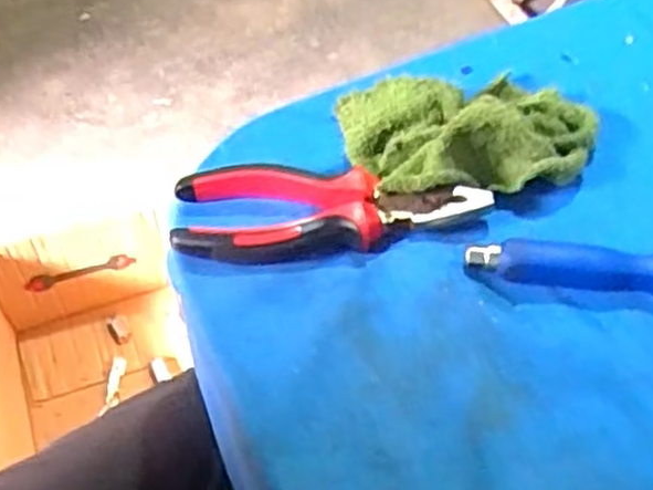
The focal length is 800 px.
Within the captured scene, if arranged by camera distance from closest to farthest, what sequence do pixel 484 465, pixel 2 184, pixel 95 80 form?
pixel 484 465, pixel 2 184, pixel 95 80

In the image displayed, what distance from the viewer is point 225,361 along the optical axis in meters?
0.367

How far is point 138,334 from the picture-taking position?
1.138 meters

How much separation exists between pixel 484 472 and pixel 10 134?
1203mm

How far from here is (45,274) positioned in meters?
1.037

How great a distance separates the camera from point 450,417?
1.153ft

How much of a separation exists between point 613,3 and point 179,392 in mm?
374

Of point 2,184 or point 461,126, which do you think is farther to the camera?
point 2,184

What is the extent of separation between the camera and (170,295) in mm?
1125

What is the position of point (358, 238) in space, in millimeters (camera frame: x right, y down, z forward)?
(16, -3, 399)

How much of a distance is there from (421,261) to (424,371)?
60mm

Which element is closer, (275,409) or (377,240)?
(275,409)

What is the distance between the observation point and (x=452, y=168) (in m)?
0.413

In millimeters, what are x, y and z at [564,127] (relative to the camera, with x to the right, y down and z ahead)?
(128, -63, 441)

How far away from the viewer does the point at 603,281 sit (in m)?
0.388

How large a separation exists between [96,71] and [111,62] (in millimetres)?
31

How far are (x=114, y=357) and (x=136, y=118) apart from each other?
1.602 feet

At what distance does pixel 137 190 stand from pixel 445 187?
987mm

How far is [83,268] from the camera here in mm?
1056

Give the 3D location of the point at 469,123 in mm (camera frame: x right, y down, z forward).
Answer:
(73, -62, 414)

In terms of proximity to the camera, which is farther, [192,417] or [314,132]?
[192,417]

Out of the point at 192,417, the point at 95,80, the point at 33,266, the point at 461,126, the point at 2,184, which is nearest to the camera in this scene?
the point at 461,126

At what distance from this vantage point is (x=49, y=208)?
1308mm
